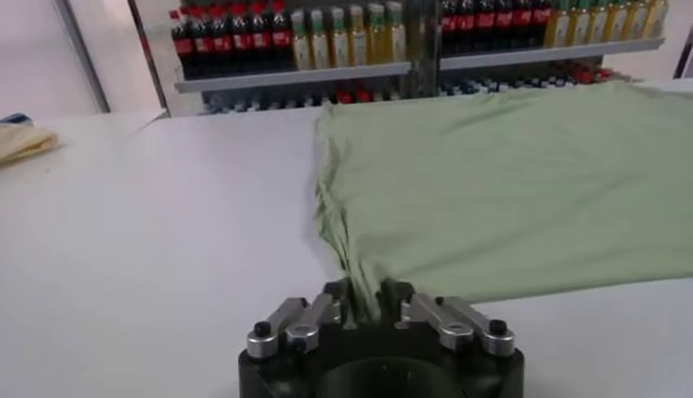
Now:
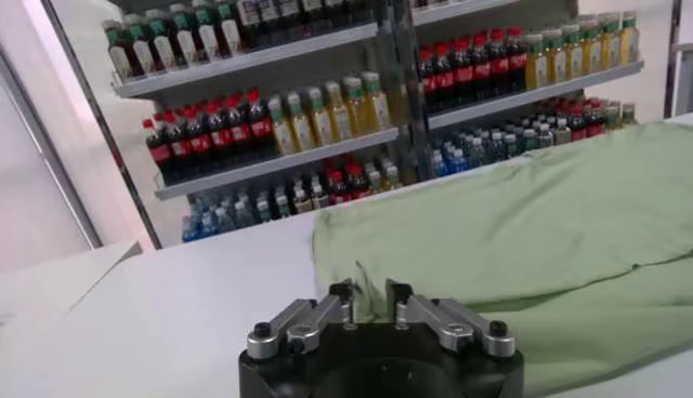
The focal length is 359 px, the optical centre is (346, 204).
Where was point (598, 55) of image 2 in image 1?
[621, 24]
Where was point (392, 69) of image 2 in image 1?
[416, 3]
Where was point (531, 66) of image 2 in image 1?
[552, 23]
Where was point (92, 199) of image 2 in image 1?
[110, 85]
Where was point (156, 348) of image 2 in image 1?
[188, 167]
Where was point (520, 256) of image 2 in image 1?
[455, 148]
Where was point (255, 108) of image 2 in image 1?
[278, 18]
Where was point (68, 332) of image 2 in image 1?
[122, 154]
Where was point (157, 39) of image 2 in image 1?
out of view
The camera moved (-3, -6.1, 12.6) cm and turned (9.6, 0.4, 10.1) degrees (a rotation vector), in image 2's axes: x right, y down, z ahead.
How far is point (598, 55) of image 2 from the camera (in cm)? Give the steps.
In image 1: (621, 24)
Lens distortion: small
Without the rotation = (621, 24) rotated by (-9.6, -0.4, -10.1) degrees = (569, 54)
Disparity in x = 569 - 598 = -29 px
Pixels from centre = 569 - 346 = 223 px
Depth = (focal length × move right - pixels from centre × move ahead) / disparity = (359 × (-3) - 223 × 12.6) / (-29) = (-1077 - 2809.8) / (-29) = -3886.8 / (-29) = 134.0 cm
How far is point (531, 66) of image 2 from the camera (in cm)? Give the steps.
In image 1: (552, 23)
Lens distortion: small
Without the rotation = (552, 23) rotated by (-9.6, -0.4, -10.1) degrees = (507, 64)
Disparity in x = 507 - 531 = -24 px
Pixels from centre = 507 - 346 = 161 px
Depth = (focal length × move right - pixels from centre × move ahead) / disparity = (359 × (-3) - 161 × 12.6) / (-24) = (-1077 - 2028.6) / (-24) = -3105.6 / (-24) = 129.4 cm
